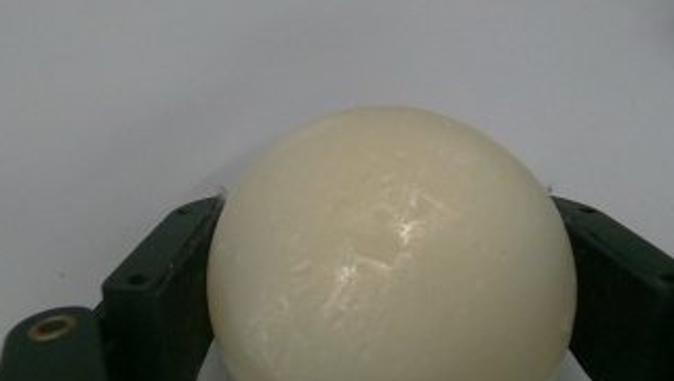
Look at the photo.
Input: I want to know how far the cream ball at pixel (392,287) is from the camera.
Output: 0.068 m
Input: Give me the range from the camera to the point at (550,306).
Output: 0.072 m
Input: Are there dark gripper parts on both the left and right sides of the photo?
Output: Yes, on both sides
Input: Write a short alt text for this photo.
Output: A smooth, rounded cream object sits between two dark gripper jaws above a plain pale surface.
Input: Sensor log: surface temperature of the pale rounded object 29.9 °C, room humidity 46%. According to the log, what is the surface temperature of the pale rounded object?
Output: The log gives its surface temperature as 29.9 °C.
Input: Taking the point at (68,318) as the reference, how far behind it is the point at (36,203) in depth?
Output: 0.054 m
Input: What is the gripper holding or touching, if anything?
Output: A rounded cream object
